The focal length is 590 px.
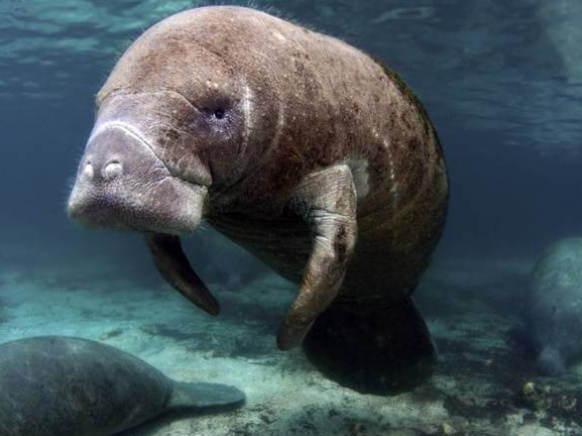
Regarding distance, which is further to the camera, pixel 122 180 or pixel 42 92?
pixel 42 92

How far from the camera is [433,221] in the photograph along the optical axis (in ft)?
12.4

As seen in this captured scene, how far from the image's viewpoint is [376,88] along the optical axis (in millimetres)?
3048

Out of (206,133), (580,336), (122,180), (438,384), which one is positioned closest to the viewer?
(122,180)

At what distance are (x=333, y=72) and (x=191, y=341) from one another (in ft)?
23.1

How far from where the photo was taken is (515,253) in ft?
105

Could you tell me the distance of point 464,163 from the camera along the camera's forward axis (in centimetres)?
5567

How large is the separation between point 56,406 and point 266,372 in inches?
109

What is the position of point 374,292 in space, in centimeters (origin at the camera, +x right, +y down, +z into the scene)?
(59, 53, 422)

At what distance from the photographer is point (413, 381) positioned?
15.6 feet

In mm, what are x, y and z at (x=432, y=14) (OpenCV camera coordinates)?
(3824, -5506, 15886)

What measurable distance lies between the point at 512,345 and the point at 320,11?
10592 mm

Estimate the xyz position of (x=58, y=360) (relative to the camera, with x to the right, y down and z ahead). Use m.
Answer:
(-2.10, 1.28, 5.32)

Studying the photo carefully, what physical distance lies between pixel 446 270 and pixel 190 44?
65.7ft

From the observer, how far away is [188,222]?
202 cm

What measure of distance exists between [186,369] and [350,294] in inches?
160

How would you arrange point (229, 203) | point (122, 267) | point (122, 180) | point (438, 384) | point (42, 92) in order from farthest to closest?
point (42, 92) > point (122, 267) > point (438, 384) > point (229, 203) > point (122, 180)

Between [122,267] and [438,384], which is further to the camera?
[122,267]

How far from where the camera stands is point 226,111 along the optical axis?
2248 millimetres

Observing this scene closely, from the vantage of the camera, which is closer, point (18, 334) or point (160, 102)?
point (160, 102)

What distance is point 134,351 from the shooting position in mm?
8791

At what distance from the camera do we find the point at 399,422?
5.60 meters

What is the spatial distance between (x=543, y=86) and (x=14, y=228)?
38.9 meters
